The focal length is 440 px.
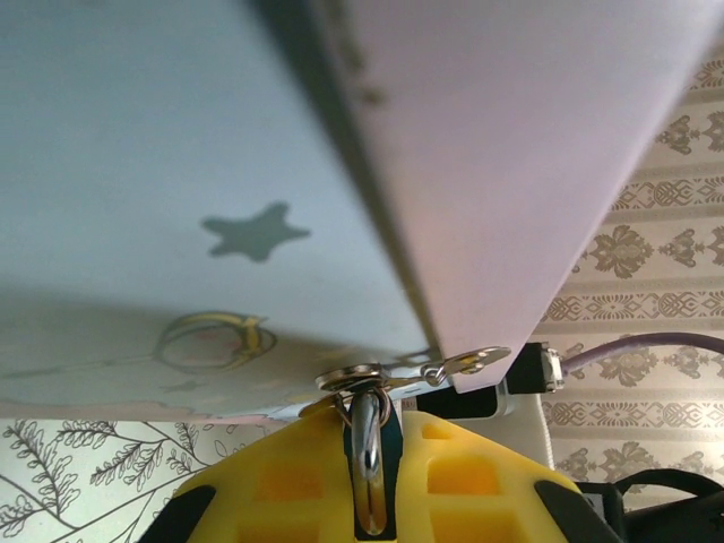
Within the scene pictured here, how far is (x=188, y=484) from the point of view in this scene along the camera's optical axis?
6.5 centimetres

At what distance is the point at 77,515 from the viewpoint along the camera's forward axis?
104 mm

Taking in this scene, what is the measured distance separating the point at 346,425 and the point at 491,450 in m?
0.03

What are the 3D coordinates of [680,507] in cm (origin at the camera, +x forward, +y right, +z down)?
(20.2, 14.6, 10.9)

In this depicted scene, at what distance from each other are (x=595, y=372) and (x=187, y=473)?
0.57 meters

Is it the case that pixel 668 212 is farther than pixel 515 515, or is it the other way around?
pixel 668 212

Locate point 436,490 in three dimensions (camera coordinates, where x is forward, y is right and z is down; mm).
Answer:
(71, 11, 35)

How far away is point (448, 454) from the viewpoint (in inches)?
2.85

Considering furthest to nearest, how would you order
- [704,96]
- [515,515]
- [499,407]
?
[704,96] > [499,407] > [515,515]

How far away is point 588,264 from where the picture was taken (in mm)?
574

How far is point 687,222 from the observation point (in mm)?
547

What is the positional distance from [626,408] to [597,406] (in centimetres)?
3.4

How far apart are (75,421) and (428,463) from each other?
8.7 cm

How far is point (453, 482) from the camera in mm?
72

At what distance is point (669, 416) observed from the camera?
56.1 cm

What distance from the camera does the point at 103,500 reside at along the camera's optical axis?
0.11 meters

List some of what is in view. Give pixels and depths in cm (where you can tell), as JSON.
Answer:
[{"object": "padlock", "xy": [364, 470], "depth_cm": 6.3}, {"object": "tin", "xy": [169, 171]}]

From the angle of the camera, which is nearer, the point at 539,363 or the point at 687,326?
the point at 539,363
